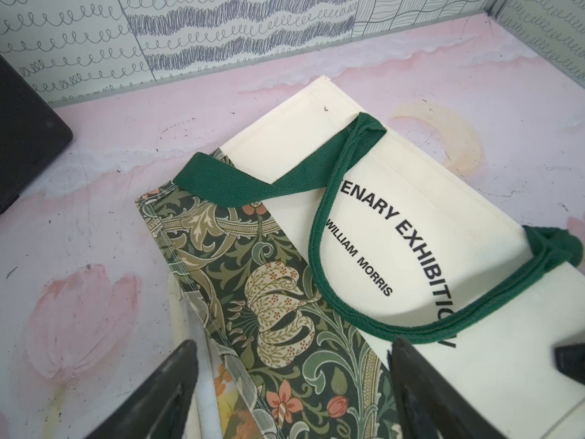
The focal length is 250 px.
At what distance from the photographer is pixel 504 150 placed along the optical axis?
380 millimetres

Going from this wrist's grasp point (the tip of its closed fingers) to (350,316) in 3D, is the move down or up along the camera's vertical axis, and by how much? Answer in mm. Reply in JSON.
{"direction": "down", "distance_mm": 34}

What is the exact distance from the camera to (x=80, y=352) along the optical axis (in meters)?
0.250

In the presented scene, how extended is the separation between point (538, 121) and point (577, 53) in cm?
26.5

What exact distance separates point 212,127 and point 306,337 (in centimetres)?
31.4

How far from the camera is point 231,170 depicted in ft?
0.944

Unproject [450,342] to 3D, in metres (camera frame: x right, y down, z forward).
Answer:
(0.138, 0.100, 0.217)

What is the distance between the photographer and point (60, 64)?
380 millimetres

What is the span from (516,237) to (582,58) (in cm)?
56.3

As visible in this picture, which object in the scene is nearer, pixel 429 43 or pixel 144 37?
pixel 144 37

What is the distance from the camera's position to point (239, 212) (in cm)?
27.6

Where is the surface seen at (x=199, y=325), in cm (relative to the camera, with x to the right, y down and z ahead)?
(-9.8, 10.4, 26.3)

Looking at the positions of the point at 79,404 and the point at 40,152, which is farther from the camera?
the point at 40,152

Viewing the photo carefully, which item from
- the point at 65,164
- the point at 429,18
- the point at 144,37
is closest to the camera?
the point at 65,164

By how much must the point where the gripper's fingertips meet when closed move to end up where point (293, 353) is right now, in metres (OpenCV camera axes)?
(0.000, 0.062, 0.123)

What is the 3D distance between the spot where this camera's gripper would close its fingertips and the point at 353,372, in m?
0.147

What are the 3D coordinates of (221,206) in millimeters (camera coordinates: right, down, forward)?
(-81, -15, 280)

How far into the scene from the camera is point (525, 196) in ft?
1.127

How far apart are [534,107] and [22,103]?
0.754m

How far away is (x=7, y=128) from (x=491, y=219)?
54.1cm

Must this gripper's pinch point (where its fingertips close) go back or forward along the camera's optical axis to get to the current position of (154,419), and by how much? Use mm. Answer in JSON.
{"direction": "back", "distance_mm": 26}

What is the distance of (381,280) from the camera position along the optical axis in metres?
0.246

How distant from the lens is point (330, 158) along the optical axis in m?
0.294

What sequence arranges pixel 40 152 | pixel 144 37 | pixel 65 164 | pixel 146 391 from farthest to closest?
pixel 144 37 > pixel 65 164 > pixel 40 152 > pixel 146 391

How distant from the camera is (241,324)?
0.232 meters

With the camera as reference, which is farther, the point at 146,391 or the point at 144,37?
the point at 144,37

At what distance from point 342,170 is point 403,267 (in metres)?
0.116
